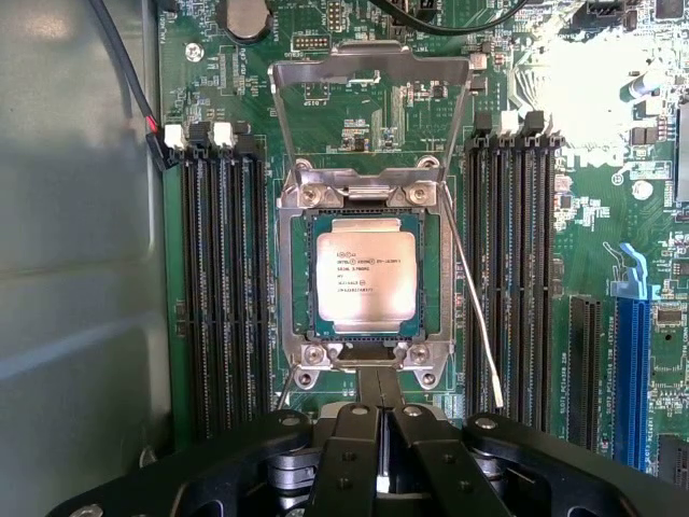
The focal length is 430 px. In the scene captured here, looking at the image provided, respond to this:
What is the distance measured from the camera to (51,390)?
5.07 inches

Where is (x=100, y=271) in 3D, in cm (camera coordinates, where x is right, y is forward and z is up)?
(-8.8, 15.1, -0.3)

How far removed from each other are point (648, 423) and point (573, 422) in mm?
35

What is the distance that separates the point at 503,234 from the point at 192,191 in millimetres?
139

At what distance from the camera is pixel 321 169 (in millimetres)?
189

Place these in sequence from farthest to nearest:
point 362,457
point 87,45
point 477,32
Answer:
point 477,32
point 87,45
point 362,457

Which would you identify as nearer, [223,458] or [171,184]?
[223,458]

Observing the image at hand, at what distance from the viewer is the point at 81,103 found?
141 mm

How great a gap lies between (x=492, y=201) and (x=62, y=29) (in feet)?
0.55

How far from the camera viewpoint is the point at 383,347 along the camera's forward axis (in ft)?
0.62

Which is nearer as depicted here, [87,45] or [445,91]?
[87,45]

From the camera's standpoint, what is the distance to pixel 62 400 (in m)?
0.13

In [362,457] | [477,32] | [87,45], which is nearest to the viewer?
[362,457]

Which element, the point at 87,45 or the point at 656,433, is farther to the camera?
the point at 656,433

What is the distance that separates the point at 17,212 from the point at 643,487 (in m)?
0.16

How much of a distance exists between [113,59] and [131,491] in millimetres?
154

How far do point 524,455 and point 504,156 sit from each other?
0.419 feet

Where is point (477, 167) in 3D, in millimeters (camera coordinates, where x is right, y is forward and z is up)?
(58, 183, 42)

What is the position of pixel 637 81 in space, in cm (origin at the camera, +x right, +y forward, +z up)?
(12.8, 18.2, 7.9)

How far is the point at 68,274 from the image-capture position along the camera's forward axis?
13.4 centimetres

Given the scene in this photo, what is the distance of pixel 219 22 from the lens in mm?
182

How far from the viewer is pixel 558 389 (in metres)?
0.19

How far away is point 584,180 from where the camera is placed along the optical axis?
0.609 feet
